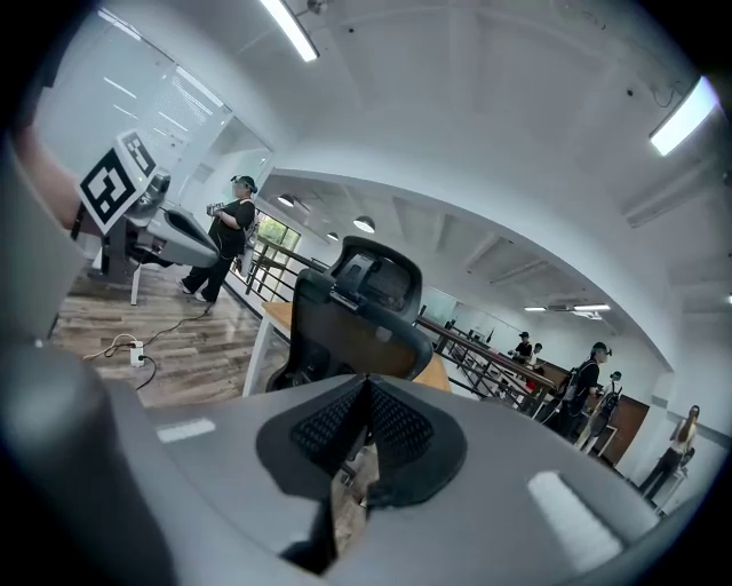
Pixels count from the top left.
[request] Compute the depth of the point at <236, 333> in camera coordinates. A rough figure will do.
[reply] Around 1.6 m.
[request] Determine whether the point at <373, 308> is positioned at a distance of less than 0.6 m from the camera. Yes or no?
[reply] Yes.
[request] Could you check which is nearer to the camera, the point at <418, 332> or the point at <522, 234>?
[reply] The point at <418, 332>.
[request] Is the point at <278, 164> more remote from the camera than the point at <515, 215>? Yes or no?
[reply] Yes.
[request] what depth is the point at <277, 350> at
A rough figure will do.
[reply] Around 1.6 m.
